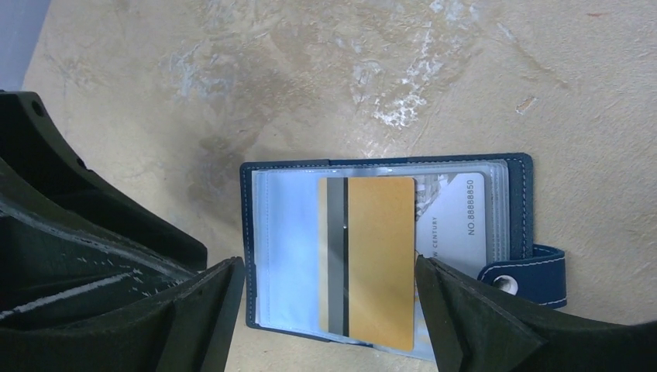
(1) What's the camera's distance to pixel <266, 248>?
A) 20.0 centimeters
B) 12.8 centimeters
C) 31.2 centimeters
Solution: A
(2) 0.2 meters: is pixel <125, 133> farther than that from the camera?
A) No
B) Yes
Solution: B
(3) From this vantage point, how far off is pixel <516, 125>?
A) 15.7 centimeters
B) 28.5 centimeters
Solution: A
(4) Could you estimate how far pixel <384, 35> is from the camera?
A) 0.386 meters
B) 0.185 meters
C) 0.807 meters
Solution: B
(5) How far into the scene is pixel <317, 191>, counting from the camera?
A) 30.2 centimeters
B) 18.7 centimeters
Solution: B
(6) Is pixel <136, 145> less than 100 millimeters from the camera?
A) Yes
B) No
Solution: B
